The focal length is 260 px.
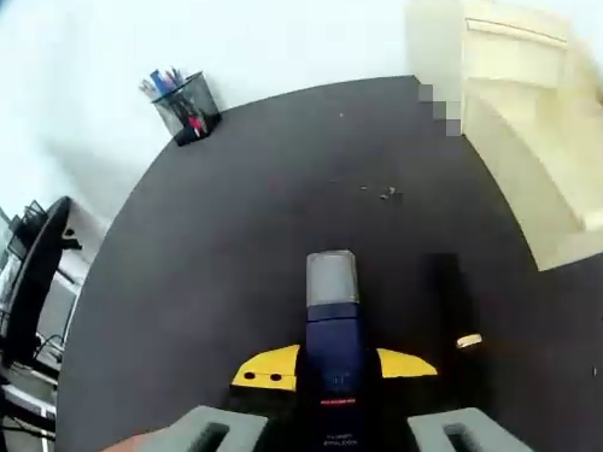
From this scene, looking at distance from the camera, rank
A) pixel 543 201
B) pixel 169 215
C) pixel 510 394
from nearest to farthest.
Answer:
pixel 510 394
pixel 543 201
pixel 169 215

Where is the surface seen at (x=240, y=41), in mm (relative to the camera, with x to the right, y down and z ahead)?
(-110, -302, 333)

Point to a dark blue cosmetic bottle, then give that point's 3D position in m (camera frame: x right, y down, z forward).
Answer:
(335,391), at (0.012, 0.069, 0.089)

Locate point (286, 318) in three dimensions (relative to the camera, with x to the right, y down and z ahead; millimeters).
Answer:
(-10, 55, 145)

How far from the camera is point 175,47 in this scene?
33.3 centimetres

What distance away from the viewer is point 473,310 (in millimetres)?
112

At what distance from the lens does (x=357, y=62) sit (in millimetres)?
345

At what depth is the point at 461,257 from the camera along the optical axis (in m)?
0.13

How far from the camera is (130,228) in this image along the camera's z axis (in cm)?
27.3

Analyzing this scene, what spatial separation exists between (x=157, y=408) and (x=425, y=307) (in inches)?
7.46

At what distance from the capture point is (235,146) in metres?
0.31

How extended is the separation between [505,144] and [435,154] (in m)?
0.07

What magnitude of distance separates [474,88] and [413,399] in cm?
23.9

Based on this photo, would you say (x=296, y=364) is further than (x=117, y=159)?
No

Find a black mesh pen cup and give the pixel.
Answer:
(189, 107)

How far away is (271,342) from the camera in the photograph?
137mm

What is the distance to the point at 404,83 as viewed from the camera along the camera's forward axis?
0.32 metres

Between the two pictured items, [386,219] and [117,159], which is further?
[117,159]

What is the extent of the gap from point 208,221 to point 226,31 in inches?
12.93

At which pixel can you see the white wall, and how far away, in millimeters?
(277, 17), 297 millimeters
